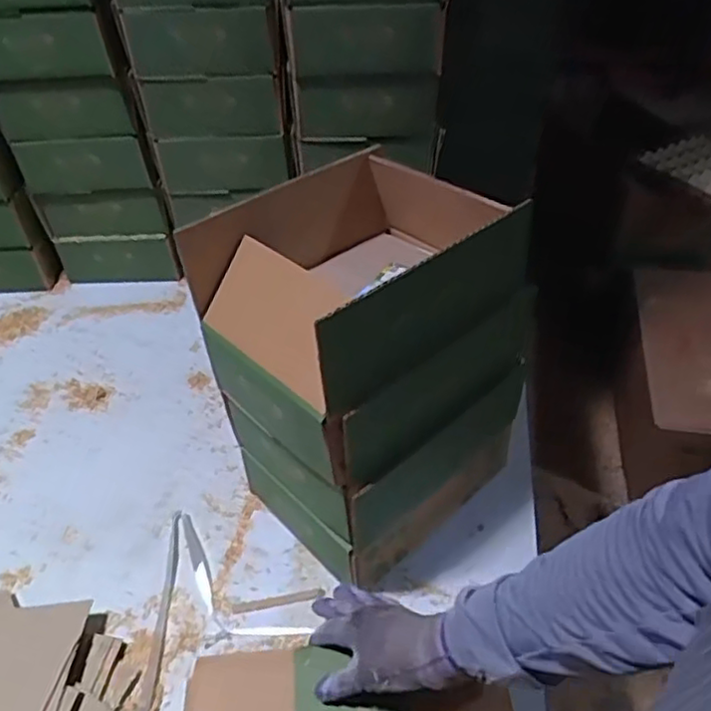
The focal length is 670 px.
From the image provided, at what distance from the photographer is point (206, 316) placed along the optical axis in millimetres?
620

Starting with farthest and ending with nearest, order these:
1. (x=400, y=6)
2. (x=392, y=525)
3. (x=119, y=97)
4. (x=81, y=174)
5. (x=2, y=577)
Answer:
(x=81, y=174), (x=119, y=97), (x=400, y=6), (x=2, y=577), (x=392, y=525)

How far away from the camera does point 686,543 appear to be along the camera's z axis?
1.311 ft

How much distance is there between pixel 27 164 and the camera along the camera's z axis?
102.9 centimetres

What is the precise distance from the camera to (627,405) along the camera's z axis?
179.1 centimetres

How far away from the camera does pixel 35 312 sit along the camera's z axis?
3.692 feet

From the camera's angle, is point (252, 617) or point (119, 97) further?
point (119, 97)

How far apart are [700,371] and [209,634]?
127.4cm

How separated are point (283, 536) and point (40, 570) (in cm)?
26.9

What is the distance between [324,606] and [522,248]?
385 millimetres

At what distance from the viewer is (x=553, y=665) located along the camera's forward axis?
48.5 centimetres

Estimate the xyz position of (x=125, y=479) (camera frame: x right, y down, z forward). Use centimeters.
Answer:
(-28.8, 15.5, 84.5)

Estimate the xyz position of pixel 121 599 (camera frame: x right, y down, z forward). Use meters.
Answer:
(-0.247, 0.259, 0.715)

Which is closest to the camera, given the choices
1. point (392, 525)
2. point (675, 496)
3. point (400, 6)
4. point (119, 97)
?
point (675, 496)

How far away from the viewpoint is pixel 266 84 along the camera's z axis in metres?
0.92

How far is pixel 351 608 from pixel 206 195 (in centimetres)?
70.8

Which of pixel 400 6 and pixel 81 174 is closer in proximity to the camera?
pixel 400 6

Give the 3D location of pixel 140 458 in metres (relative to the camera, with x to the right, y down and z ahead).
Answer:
(-0.277, 0.133, 0.868)

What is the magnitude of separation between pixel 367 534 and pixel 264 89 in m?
0.63

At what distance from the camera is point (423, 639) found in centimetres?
52.1

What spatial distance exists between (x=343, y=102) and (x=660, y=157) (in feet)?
3.46

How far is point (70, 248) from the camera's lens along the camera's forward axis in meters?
1.13

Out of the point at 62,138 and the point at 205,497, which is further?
the point at 62,138
